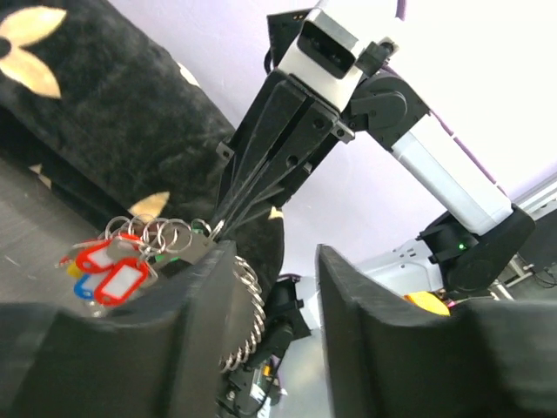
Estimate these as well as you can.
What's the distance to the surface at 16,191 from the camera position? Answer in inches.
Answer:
16.9 inches
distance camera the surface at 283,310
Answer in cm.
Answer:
47.6 centimeters
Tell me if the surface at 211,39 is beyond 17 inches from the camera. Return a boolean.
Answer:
true
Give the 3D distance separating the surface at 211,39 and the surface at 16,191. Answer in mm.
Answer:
452 millimeters
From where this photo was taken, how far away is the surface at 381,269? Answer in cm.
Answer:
46.7 centimeters
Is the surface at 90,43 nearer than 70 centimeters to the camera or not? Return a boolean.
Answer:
true
